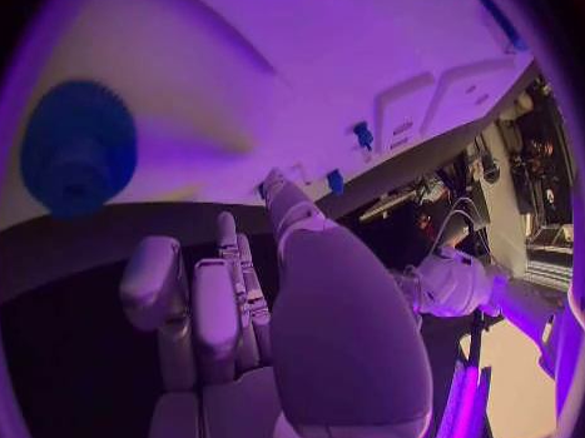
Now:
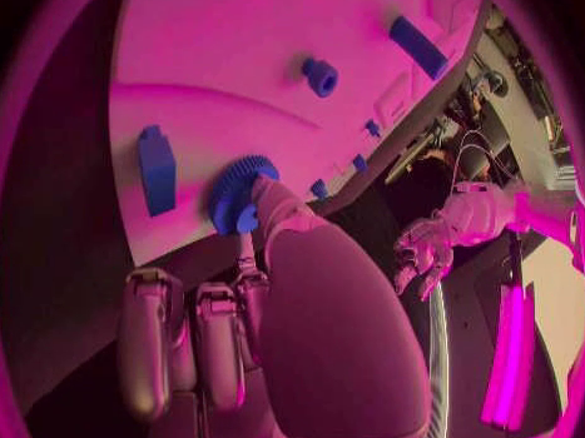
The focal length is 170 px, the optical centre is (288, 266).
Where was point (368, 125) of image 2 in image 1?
[359, 129]
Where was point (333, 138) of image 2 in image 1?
[301, 116]
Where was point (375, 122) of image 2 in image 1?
[369, 128]
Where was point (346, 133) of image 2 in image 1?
[324, 120]
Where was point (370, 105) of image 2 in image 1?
[370, 98]
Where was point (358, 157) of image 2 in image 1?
[336, 173]
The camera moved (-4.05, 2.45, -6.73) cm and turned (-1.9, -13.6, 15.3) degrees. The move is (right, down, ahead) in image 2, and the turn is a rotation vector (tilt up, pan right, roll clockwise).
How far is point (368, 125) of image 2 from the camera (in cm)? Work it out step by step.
In image 1: (359, 129)
Lens distortion: too large to triangulate
Estimated depth: about 17.5 cm
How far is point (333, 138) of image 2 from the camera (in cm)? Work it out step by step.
In image 1: (301, 116)
Lens distortion: too large to triangulate
Estimated depth: about 16.0 cm
